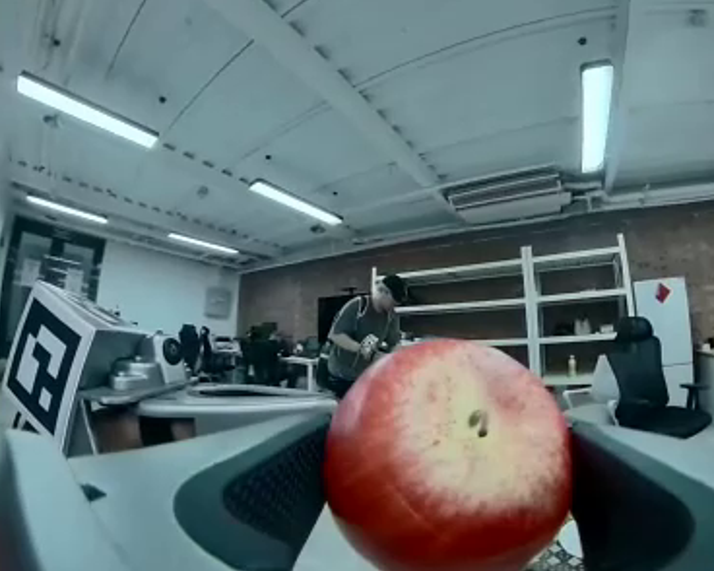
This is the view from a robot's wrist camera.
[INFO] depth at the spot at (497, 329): 276 centimeters
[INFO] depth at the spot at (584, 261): 224 centimeters
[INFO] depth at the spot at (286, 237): 464 centimeters
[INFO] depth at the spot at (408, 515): 6 centimeters
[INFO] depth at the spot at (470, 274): 300 centimeters
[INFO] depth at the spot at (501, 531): 6 centimeters
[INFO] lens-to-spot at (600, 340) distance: 204 centimeters
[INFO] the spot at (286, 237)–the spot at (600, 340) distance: 437 centimeters
